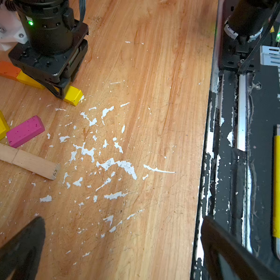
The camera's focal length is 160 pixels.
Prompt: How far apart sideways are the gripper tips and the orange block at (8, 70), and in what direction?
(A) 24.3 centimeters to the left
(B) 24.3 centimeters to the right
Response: A

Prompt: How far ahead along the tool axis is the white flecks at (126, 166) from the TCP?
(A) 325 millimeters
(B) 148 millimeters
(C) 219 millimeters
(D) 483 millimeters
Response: B

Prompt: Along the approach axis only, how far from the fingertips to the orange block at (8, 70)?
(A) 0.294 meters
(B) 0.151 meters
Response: A

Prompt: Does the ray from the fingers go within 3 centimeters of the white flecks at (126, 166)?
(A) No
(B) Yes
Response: A

